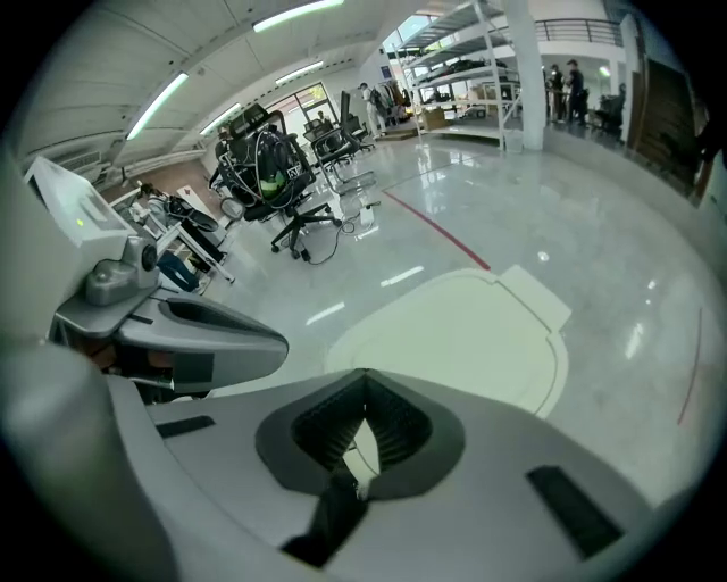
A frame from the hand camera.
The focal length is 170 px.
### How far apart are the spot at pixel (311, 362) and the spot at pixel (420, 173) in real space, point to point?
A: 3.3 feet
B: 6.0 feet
B

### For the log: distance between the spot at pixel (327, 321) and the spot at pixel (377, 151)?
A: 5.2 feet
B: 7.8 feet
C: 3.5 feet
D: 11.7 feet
D

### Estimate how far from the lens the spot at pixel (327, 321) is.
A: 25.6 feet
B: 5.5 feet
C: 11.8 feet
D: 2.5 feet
D

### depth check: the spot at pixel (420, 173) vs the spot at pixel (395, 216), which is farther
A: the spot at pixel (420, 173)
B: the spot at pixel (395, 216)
A

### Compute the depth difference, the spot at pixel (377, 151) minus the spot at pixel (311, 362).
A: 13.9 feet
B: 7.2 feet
B

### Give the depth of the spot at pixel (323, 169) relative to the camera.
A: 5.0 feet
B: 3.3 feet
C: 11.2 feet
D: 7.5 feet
A

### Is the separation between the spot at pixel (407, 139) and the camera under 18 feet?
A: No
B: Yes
B

